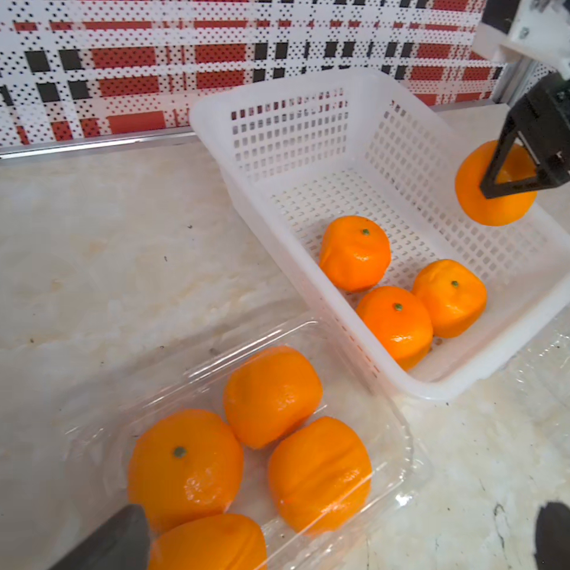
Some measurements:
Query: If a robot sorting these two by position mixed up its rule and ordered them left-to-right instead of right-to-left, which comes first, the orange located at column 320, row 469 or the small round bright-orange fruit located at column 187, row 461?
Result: The small round bright-orange fruit.
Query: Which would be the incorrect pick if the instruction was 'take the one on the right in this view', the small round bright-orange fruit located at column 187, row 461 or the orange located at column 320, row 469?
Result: The small round bright-orange fruit.
